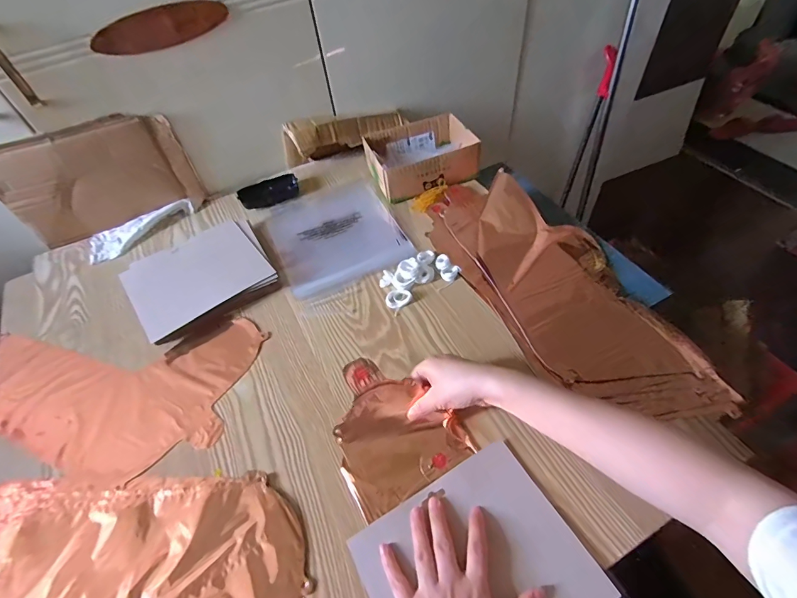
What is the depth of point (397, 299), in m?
0.57
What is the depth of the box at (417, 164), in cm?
73.3
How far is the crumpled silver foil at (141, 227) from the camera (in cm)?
70.3
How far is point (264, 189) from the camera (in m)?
0.73
